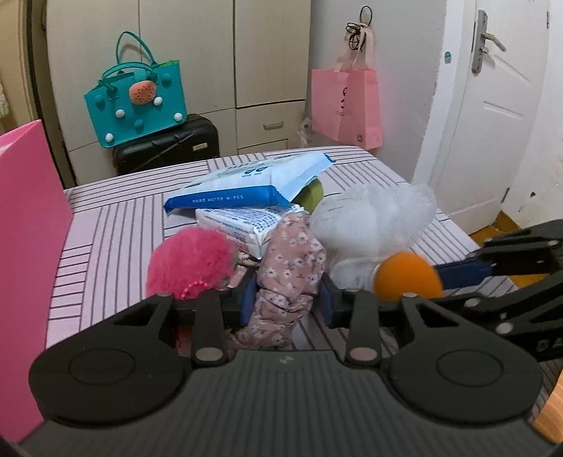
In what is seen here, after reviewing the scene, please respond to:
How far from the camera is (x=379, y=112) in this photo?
0.759 meters

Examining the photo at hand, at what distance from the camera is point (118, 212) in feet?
0.740

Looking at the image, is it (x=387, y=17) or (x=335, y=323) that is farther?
(x=387, y=17)

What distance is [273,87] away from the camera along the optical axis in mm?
1035

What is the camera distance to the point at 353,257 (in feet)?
0.483

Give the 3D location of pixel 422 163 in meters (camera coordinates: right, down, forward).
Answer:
(0.424, -0.163, 0.716)

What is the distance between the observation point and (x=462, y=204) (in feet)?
3.125

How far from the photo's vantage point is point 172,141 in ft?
2.410

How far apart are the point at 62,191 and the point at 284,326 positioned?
0.249 meters

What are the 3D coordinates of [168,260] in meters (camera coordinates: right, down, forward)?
(-0.063, 0.024, 0.132)

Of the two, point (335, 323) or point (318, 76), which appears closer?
point (335, 323)

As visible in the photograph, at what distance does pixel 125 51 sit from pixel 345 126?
82.4cm

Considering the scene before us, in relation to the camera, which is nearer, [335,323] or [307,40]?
[335,323]

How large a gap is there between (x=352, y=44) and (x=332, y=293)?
90.3cm

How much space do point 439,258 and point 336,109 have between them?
2.599 ft

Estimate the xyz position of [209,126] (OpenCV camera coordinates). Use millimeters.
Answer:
(-243, -297, 799)

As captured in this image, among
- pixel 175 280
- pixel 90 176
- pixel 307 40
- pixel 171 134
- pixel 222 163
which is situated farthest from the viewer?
pixel 307 40

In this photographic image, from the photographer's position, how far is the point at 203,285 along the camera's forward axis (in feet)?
0.406

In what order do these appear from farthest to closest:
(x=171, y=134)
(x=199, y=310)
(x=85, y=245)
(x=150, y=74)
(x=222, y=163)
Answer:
1. (x=171, y=134)
2. (x=150, y=74)
3. (x=222, y=163)
4. (x=85, y=245)
5. (x=199, y=310)

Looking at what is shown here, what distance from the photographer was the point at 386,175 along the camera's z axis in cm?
31.0

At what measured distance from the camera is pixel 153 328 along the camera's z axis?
68mm

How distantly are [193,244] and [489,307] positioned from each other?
152 millimetres

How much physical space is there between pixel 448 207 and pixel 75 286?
3.735ft
